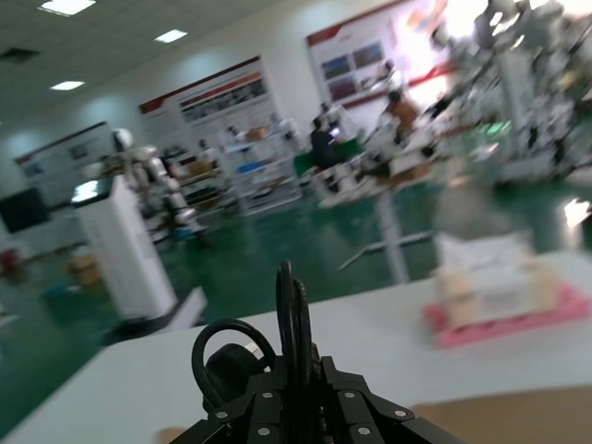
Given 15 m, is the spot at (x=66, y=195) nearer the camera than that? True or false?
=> True
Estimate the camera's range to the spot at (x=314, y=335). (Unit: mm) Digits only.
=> 809
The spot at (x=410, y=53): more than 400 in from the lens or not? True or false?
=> False
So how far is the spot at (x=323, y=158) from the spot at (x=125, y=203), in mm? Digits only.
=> 4264
